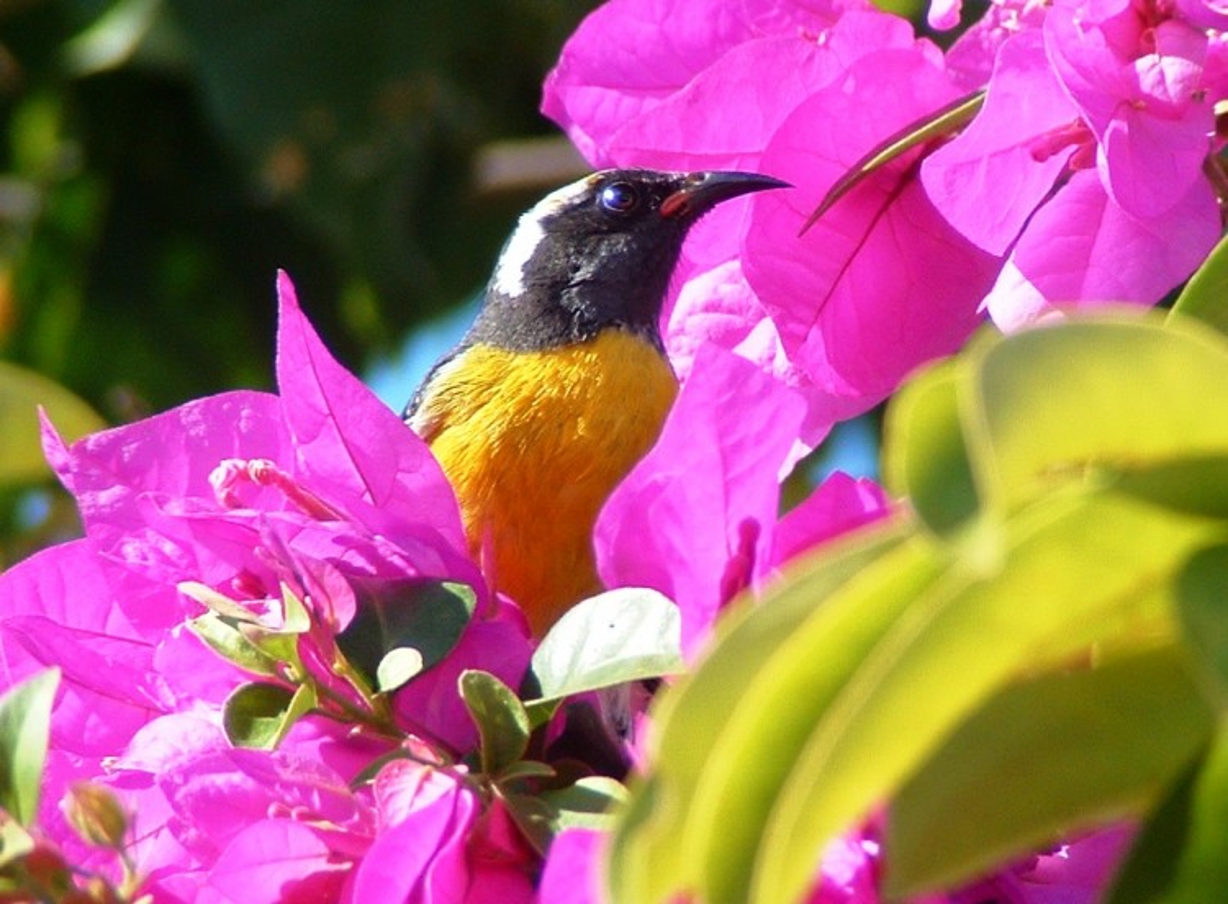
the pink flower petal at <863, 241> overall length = 50 mm
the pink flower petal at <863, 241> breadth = 35 mm
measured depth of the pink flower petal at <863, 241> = 457 mm
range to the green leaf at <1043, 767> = 330 mm
